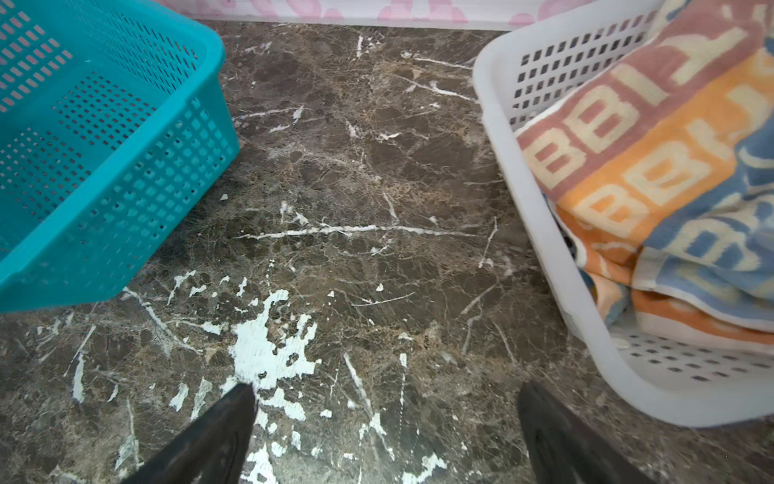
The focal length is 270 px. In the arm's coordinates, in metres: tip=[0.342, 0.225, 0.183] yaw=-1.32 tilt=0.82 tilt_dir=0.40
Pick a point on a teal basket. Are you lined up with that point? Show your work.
Teal basket: pixel (87, 226)
Spot straight below the gripper: (412, 365)
Error right in the image ~ -0.238 m
Error up in the image ~ 0.098 m
Image right, in the arm's axes = (cos(yaw), sin(yaw)) = (cos(-1.32), sin(-1.32)) = (0.248, -0.969)
Image up, in the arm's axes = (-sin(yaw), cos(yaw)) = (0.969, 0.248)
Move = error right * image right + error up * image up = -0.238 * (0.248, -0.969) + 0.098 * (0.969, 0.248) = (0.036, 0.255) m
New position = tip + move = (0.342, 0.225) + (0.036, 0.255) = (0.378, 0.480) m
Length of the move = sqrt(0.036**2 + 0.255**2) = 0.258 m
Lined up (within 0.02 m)? 0.258 >= 0.02, so no
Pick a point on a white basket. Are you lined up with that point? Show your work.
White basket: pixel (691, 385)
Spot straight below the gripper: (412, 365)
Error right in the image ~ 0.159 m
Error up in the image ~ -0.005 m
Image right, in the arm's axes = (cos(yaw), sin(yaw)) = (cos(-1.32), sin(-1.32)) = (0.248, -0.969)
Image up, in the arm's axes = (-sin(yaw), cos(yaw)) = (0.969, 0.248)
Move = error right * image right + error up * image up = 0.159 * (0.248, -0.969) + (-0.005) * (0.969, 0.248) = (0.035, -0.155) m
New position = tip + move = (0.342, 0.225) + (0.035, -0.155) = (0.377, 0.070) m
Length of the move = sqrt(0.035**2 + (-0.155)**2) = 0.159 m
Lined up (within 0.02 m)? 0.159 >= 0.02, so no
